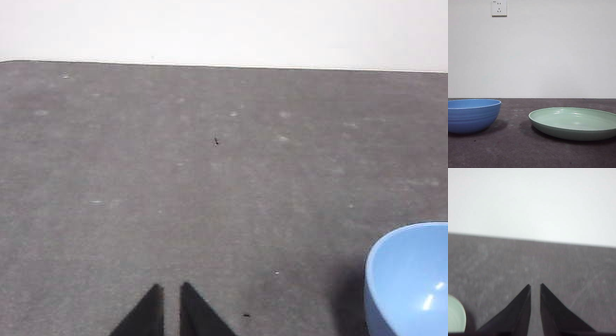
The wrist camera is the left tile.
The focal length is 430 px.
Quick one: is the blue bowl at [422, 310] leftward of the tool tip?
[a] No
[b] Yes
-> a
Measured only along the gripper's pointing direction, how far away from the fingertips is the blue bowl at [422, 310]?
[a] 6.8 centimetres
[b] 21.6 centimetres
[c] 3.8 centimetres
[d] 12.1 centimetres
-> d
